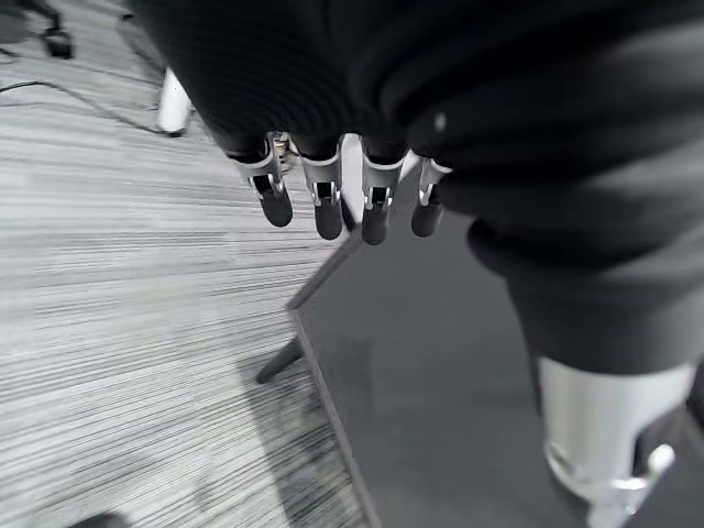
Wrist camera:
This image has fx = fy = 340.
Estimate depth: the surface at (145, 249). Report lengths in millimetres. 654 millimetres
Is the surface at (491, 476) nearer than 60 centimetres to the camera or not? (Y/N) Y
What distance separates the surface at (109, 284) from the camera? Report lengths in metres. 0.586 metres
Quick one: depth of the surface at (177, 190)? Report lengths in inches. 30.0 inches
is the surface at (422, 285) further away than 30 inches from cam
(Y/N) N
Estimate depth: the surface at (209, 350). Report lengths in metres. 0.624 metres
